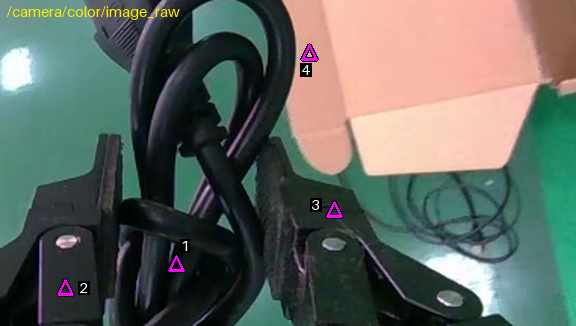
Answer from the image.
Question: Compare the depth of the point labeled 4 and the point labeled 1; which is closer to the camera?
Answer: The point labeled 1

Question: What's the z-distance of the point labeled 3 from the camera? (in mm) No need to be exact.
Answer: 143mm

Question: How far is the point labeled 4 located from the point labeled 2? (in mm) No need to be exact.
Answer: 422mm

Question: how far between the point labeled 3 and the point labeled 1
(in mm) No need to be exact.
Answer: 39mm

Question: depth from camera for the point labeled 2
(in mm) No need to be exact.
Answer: 102mm

